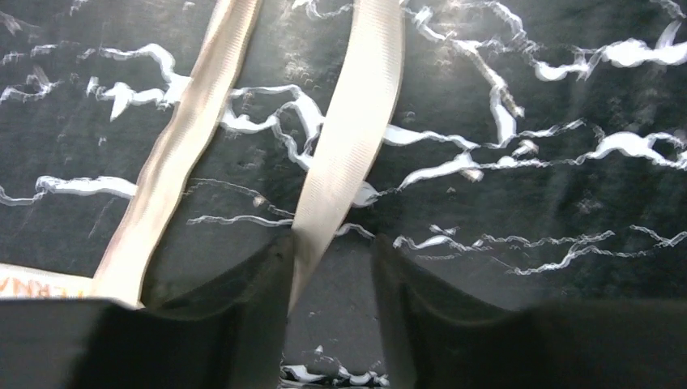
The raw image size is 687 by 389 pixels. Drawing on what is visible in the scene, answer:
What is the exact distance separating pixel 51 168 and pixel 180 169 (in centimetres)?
5.4

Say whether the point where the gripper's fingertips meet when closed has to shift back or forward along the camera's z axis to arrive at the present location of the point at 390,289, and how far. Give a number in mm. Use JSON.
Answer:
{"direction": "back", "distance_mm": 54}

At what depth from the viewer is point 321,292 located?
161 mm

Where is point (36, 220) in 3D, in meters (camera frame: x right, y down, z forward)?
(-0.130, 0.010, 0.150)

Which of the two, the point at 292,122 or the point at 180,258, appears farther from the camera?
the point at 180,258

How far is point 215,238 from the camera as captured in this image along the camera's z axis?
152mm

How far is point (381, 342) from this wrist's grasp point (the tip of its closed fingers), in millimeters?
62

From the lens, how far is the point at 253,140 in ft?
0.447

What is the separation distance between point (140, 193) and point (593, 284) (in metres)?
0.203

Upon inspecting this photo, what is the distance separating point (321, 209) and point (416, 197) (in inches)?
1.55

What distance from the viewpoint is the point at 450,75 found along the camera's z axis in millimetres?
127

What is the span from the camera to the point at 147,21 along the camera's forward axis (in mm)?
122

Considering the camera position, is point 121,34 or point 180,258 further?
point 180,258

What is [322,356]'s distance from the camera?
0.572 feet

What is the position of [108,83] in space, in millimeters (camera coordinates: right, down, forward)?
(-85, -43, 129)

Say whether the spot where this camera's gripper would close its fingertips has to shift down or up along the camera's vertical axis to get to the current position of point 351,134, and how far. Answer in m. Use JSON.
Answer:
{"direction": "up", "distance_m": 0.042}

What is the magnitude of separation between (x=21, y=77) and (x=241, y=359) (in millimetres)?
139

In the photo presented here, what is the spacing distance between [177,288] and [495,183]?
14.7 cm

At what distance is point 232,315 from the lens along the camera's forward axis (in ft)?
0.211

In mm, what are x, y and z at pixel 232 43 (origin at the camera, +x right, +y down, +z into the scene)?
(-37, -55, 124)

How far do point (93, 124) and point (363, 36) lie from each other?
4.27 inches

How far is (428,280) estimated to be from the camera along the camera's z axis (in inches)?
3.63

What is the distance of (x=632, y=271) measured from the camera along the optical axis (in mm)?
155

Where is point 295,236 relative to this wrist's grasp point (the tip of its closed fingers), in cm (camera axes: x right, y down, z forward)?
(-1.6, -0.1, 0.1)

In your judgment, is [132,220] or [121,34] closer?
[121,34]
